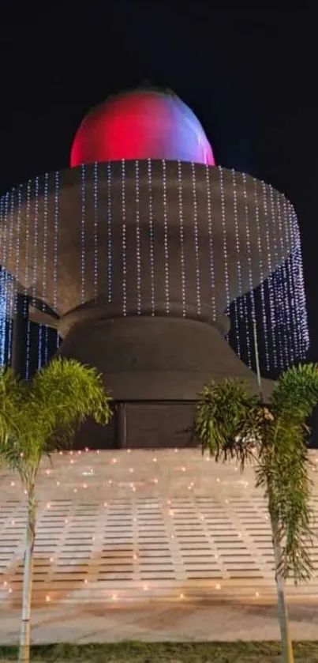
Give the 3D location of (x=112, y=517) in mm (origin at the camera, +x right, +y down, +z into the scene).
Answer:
(-889, 3540, 12367)

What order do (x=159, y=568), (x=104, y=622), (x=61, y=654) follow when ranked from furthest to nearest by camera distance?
(x=159, y=568)
(x=104, y=622)
(x=61, y=654)

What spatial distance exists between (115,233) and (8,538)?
36.5ft

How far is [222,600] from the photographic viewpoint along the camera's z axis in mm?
9664

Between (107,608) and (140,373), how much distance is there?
1048 cm

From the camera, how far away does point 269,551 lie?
1114 cm

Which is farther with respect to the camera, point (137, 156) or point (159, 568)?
point (137, 156)

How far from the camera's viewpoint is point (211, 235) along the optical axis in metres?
20.7

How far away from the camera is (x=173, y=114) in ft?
72.7

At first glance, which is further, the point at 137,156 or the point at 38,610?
the point at 137,156

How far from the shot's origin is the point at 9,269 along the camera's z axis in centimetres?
2248

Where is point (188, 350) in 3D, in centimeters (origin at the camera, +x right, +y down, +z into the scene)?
(92, 60, 2045)

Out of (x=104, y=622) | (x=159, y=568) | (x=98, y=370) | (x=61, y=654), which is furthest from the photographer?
(x=98, y=370)

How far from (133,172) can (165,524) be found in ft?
36.5

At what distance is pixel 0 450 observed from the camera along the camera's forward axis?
7082 mm

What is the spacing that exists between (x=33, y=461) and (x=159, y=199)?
13.9 m

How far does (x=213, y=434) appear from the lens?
6602 mm

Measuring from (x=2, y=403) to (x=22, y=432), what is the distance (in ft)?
1.31

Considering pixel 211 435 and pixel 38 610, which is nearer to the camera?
pixel 211 435

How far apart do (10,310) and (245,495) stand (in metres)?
16.9

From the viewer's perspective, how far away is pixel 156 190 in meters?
19.5

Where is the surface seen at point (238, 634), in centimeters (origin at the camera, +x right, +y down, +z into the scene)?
(92, 348, 746)

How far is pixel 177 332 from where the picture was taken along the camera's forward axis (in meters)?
20.8
